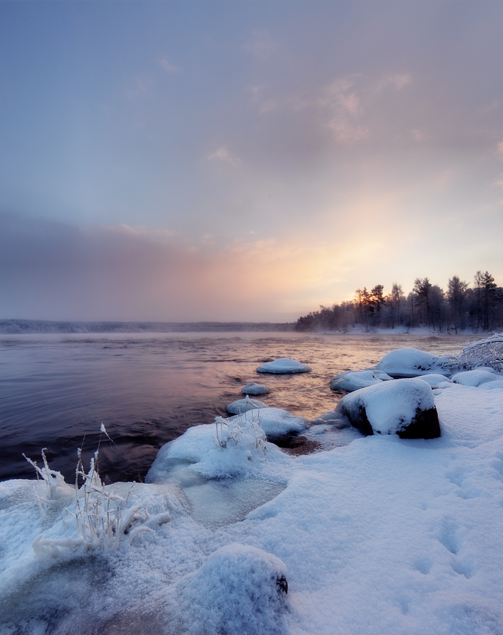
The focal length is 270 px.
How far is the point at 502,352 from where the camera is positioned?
319 inches

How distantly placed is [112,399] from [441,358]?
1163 centimetres

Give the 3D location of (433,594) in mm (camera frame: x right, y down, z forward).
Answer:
(1084, 1648, 1579)

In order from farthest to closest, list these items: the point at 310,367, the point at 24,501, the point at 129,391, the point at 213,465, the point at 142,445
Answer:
the point at 310,367, the point at 129,391, the point at 142,445, the point at 213,465, the point at 24,501

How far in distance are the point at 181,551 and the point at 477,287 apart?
184 ft

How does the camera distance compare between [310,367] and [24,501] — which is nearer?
[24,501]

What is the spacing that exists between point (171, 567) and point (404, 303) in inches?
2441

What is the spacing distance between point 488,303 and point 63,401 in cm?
5370

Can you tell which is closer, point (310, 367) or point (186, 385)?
point (186, 385)

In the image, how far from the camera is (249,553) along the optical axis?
5.52ft

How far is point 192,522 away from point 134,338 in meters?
41.3

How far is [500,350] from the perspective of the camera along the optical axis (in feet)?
26.7

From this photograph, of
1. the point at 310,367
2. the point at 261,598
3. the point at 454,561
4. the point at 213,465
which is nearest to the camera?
the point at 261,598

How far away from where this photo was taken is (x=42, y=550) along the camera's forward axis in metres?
1.77

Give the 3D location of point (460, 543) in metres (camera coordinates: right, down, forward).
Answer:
(1.56, 1.68, 1.97)

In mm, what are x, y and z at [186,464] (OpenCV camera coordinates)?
(-923, 2085, 3758)

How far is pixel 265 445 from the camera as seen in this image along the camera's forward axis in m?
3.88

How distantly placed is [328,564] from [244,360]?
46.9 ft

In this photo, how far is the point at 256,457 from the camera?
3.63 m

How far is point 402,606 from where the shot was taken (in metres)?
1.53

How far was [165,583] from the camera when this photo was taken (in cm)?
173

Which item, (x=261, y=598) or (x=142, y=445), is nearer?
(x=261, y=598)

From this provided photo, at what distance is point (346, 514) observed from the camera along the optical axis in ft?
7.65
